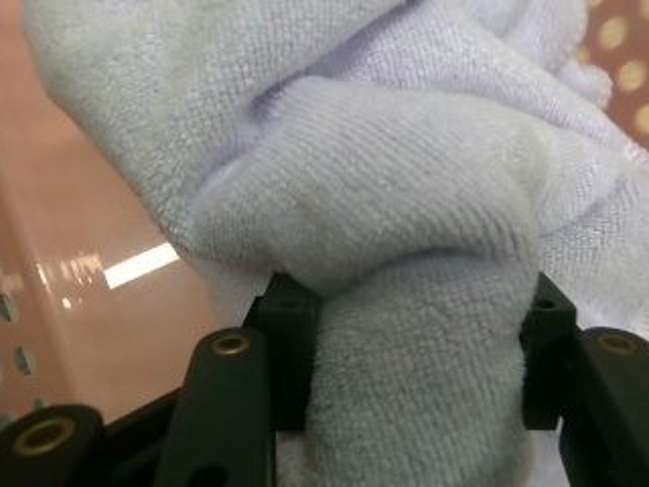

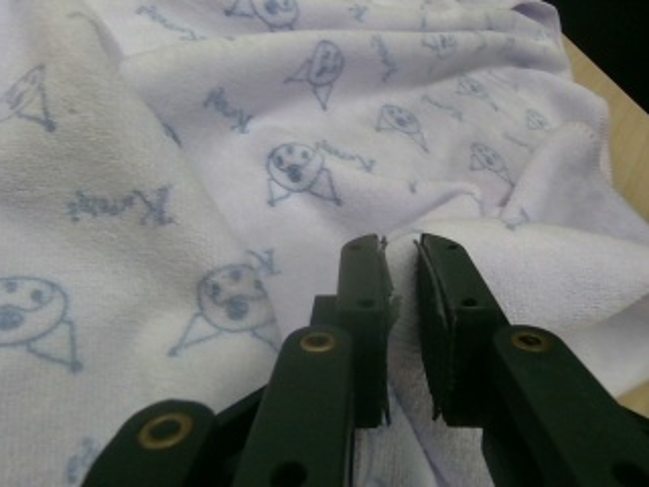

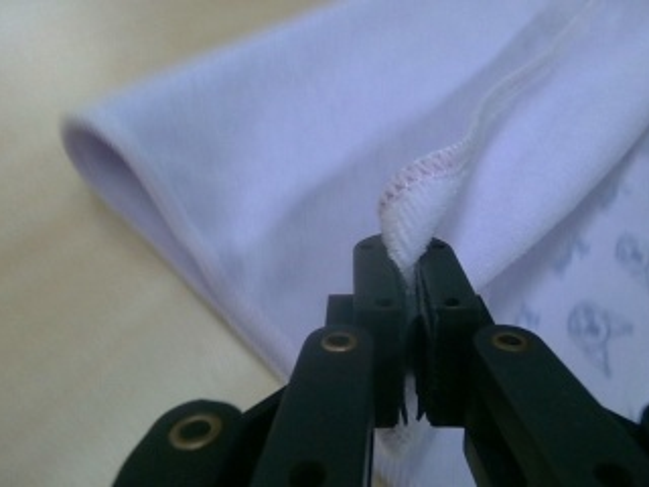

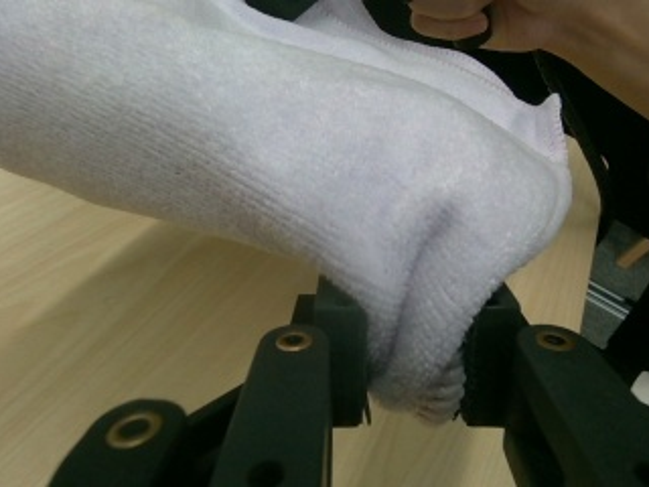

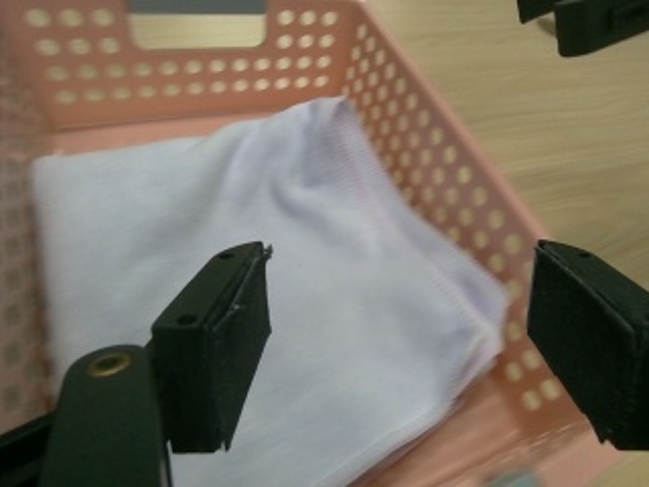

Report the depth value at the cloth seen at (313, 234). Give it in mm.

232 millimetres

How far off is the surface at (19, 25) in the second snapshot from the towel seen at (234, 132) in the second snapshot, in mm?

65 millimetres

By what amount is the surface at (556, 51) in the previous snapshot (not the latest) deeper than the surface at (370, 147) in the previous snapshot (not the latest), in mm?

185 millimetres

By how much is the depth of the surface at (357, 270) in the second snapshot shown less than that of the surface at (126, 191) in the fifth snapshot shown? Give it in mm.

122 millimetres

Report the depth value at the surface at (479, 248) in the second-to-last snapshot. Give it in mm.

84 millimetres

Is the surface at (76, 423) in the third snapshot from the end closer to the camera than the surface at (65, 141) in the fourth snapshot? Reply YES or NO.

NO

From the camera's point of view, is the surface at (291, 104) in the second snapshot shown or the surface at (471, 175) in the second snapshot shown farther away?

the surface at (471, 175) in the second snapshot shown

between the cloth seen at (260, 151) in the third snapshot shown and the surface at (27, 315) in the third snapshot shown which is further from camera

the cloth seen at (260, 151) in the third snapshot shown

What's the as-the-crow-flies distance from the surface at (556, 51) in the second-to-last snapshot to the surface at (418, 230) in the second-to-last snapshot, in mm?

260 millimetres

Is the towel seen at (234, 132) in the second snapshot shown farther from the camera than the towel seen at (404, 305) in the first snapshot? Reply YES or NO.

YES

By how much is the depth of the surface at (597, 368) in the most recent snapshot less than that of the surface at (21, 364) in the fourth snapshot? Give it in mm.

129 millimetres

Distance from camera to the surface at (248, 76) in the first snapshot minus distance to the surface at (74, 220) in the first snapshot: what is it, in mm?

-82 millimetres

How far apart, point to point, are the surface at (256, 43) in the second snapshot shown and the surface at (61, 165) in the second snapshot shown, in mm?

90 millimetres

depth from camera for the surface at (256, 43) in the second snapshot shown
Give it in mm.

163 millimetres

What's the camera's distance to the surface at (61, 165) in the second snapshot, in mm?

100 millimetres

